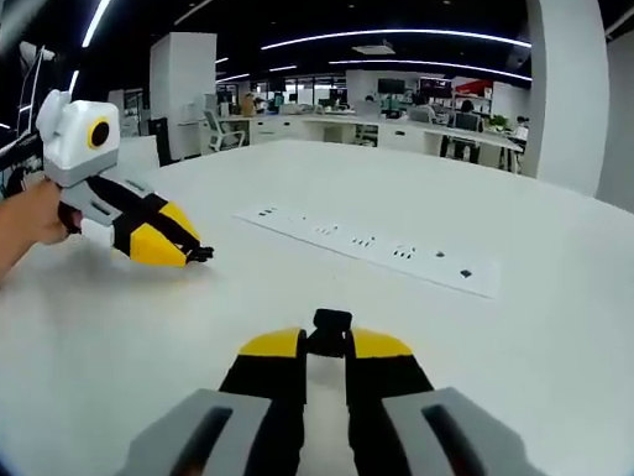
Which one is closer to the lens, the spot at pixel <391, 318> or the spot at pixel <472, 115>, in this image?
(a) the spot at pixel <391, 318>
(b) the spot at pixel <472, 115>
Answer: a
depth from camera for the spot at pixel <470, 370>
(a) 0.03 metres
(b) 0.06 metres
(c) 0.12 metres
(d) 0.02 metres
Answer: c
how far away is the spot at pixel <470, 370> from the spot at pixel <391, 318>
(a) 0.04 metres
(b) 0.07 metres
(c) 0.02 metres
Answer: b
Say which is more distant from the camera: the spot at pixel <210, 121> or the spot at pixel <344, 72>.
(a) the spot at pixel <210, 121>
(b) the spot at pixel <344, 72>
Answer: b
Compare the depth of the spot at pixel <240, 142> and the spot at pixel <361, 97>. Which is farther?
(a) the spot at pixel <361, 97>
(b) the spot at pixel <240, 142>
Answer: a
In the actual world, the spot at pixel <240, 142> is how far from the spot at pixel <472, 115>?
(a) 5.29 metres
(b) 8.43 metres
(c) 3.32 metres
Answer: c
